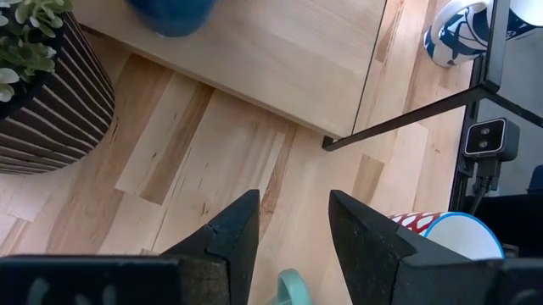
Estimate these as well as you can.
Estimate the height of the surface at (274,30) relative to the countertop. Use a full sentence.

The surface at (274,30) is 2 inches above the countertop.

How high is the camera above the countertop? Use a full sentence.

The lens's height over the countertop is 11 inches.

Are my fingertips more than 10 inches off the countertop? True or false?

False

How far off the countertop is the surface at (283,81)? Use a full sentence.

Relative to the countertop, the height of the surface at (283,81) is 2 inches.

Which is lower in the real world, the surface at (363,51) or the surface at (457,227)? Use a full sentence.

The one that's lower is the surface at (363,51).

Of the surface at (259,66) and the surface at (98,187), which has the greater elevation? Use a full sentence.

Of the surface at (259,66) and the surface at (98,187), the surface at (259,66) is higher.

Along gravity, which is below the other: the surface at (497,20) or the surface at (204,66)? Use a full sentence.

The one that's lower is the surface at (204,66).

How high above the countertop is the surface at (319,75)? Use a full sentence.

Relative to the countertop, the height of the surface at (319,75) is 2 inches.

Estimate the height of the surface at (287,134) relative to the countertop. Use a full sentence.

Relative to the countertop, the height of the surface at (287,134) is 0 inches.

